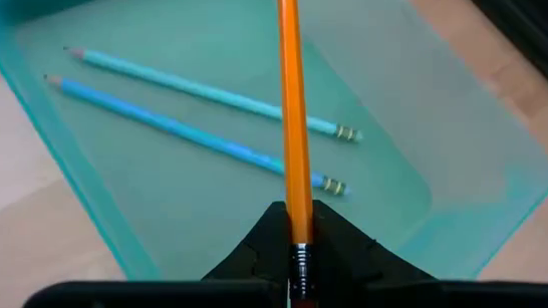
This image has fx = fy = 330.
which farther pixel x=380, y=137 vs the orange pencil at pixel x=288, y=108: Pixel x=380, y=137.
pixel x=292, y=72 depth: 11.0 cm.
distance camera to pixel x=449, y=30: 28.2 cm.
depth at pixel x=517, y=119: 26.6 cm.
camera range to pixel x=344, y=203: 19.7 cm.
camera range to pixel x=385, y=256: 6.8 cm.
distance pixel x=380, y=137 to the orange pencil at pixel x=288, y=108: 13.4 cm.
